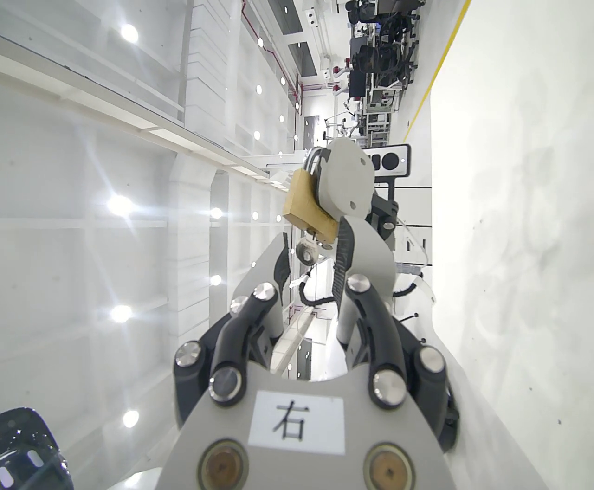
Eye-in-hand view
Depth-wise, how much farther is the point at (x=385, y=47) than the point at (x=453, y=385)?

168 cm

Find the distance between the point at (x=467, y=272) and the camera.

37 cm

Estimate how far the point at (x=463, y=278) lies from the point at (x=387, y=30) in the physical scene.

463 cm

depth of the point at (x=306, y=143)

640 cm

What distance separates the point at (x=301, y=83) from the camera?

624 cm

